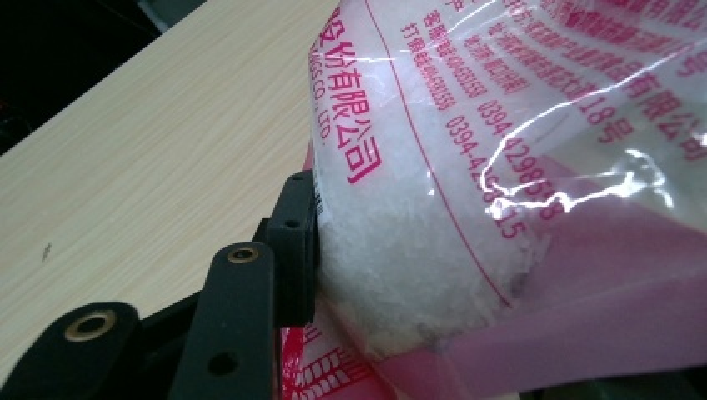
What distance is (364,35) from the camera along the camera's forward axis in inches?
3.82

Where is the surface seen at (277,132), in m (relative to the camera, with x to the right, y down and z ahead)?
(-0.051, -0.046, 0.249)

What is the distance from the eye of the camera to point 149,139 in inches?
11.90

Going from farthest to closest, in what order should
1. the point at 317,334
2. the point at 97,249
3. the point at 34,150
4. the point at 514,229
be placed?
the point at 34,150 > the point at 97,249 > the point at 317,334 > the point at 514,229

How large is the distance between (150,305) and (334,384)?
0.505ft

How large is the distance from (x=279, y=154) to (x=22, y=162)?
31.4 centimetres

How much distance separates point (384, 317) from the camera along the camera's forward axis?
2.97 inches

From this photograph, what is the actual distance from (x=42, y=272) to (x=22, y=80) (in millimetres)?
1231

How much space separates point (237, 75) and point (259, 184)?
0.133 meters

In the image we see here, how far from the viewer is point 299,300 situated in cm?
7.8

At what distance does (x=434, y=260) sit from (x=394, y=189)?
0.053ft

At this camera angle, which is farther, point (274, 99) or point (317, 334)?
point (274, 99)

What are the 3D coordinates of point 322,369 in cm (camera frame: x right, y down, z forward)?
(-0.8, 4.6, 9.6)

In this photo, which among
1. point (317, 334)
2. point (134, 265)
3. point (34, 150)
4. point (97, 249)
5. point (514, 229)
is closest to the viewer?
point (514, 229)

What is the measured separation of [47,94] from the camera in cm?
115.5

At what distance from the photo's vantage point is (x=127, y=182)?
0.279m

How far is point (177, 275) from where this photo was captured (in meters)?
0.209

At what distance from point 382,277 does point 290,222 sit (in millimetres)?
23

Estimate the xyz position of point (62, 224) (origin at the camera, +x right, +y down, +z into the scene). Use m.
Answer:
(-0.225, 0.019, 0.279)

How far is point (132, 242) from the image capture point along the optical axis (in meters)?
0.238

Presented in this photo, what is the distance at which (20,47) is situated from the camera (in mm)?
1061

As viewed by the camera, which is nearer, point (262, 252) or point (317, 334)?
point (262, 252)

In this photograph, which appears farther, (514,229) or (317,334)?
(317,334)
